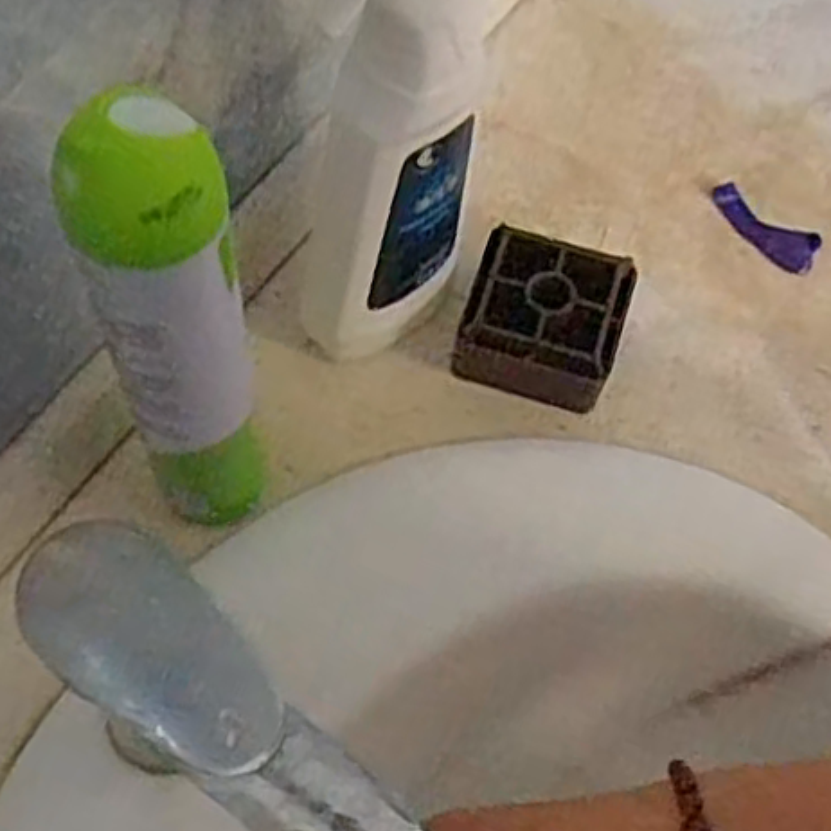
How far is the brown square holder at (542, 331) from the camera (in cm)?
55.5
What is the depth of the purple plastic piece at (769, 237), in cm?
60.9
